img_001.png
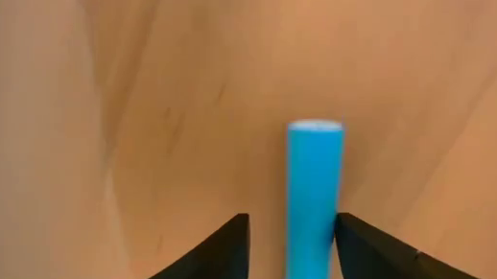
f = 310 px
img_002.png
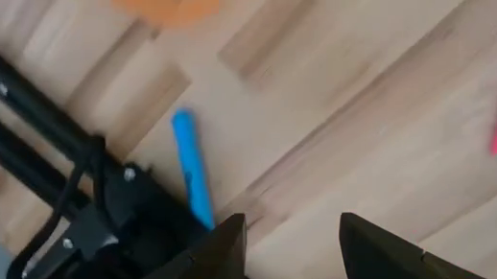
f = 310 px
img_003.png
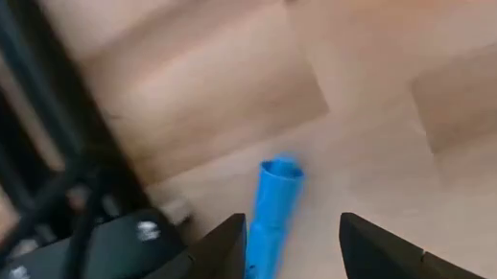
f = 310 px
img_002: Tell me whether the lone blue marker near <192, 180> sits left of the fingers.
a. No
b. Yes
b. Yes
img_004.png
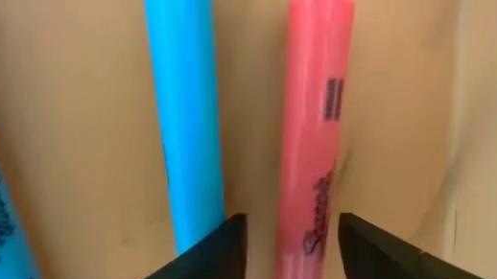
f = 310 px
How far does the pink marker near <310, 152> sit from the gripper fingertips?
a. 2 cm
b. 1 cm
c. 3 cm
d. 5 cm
c. 3 cm
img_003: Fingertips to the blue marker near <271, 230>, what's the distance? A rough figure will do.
2 cm
